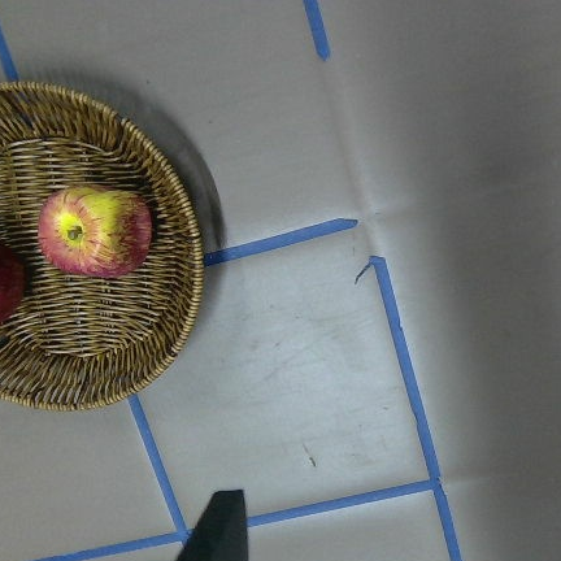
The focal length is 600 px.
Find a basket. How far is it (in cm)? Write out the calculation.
Location: (190, 259)
Edge pixels: (76, 91), (76, 409)
Apparent span = 409 − 91 = 318 px
Physical span ≈ 24.2 cm
Depth = focal length × physical span / apparent span = 600 × 24.2 / 318 = 45.7 cm
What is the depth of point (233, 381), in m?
0.51
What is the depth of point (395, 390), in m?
0.50
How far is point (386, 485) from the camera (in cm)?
52.5
